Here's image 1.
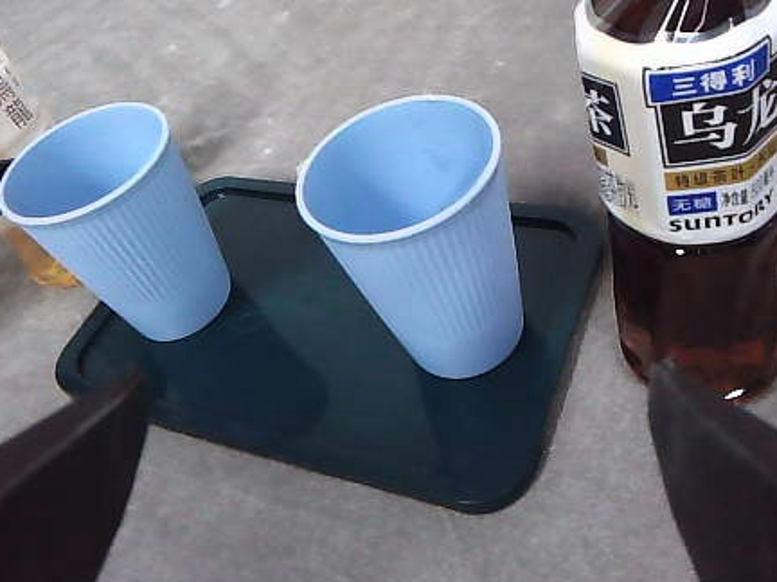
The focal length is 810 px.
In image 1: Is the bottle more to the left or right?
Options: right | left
right
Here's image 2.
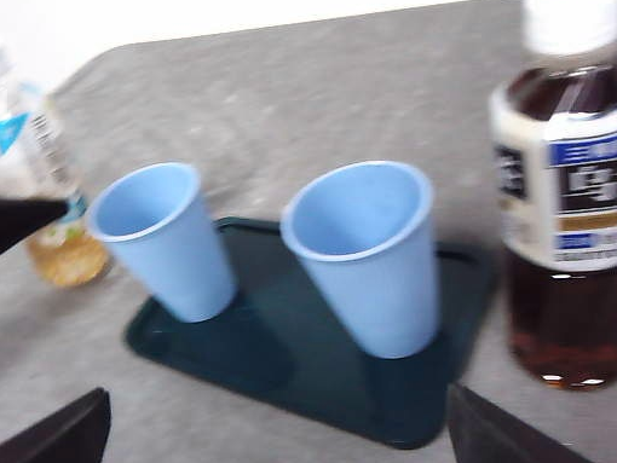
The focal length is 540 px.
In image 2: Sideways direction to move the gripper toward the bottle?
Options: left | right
left
